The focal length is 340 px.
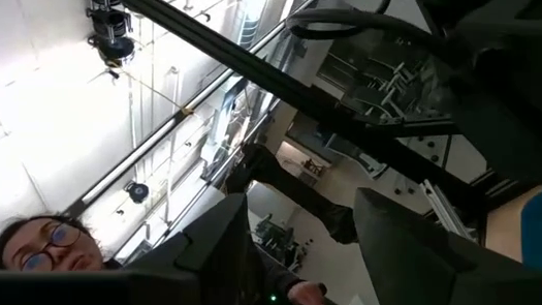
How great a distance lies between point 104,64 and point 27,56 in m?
0.626

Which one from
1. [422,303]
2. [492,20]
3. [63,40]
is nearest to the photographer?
[422,303]

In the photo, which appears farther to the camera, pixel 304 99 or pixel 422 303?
pixel 304 99

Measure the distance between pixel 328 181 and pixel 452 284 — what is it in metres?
4.123

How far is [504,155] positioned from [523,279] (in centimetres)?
11.6

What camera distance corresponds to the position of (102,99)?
2.851 metres

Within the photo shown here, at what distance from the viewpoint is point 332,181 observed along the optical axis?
4070 millimetres

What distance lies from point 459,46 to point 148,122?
149.00 inches

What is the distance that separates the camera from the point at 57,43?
2.232 metres

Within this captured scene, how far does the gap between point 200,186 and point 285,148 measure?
4.445 ft

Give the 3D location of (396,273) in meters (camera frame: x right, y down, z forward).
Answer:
(0.029, 0.028, 0.078)

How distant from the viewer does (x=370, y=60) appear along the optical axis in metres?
4.450

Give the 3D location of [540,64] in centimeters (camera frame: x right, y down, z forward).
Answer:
(9.3, -3.0, 11.5)

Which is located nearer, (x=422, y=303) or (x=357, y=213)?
(x=422, y=303)

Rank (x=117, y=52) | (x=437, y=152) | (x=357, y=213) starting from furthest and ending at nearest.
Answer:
(x=437, y=152)
(x=117, y=52)
(x=357, y=213)

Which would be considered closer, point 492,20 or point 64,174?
point 492,20

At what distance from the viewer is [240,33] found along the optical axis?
410.1 cm

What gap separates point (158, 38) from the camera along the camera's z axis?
301.9cm

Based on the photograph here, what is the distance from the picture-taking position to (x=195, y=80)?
3.951m

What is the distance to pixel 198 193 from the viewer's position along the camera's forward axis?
478.3 centimetres

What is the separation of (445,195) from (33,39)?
248.7 centimetres

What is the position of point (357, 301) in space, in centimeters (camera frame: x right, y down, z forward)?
(29.8, 51.2, 116.0)

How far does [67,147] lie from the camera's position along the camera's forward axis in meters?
2.789
